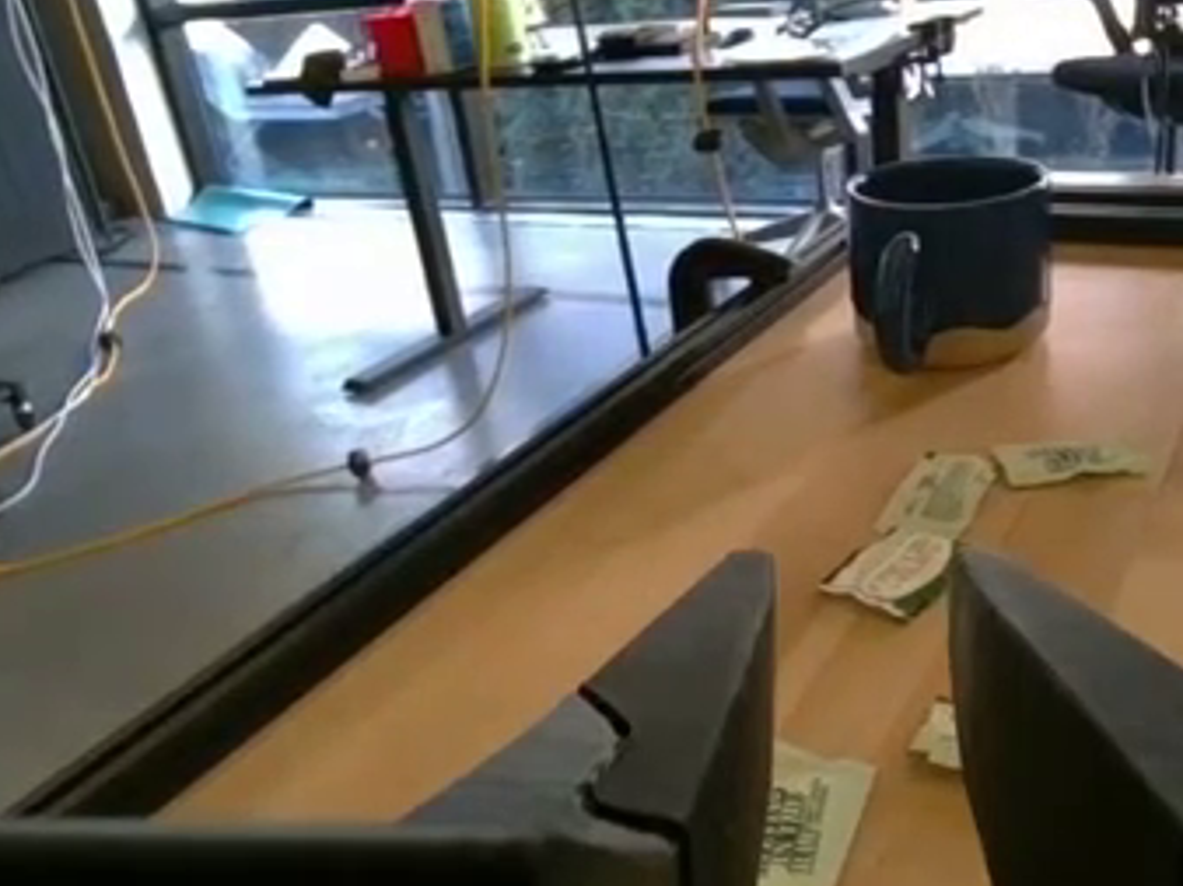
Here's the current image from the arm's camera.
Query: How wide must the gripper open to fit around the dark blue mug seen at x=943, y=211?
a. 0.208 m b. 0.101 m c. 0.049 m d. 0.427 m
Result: b
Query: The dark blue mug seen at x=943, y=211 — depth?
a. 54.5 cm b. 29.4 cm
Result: a
